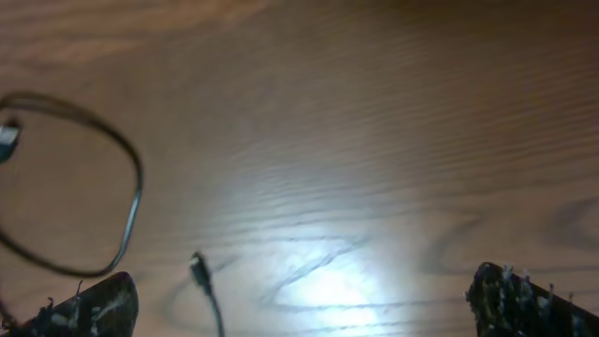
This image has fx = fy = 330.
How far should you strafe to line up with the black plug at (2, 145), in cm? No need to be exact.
Left by 24 cm.
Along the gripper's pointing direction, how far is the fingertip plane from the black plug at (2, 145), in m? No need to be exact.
0.19 m.
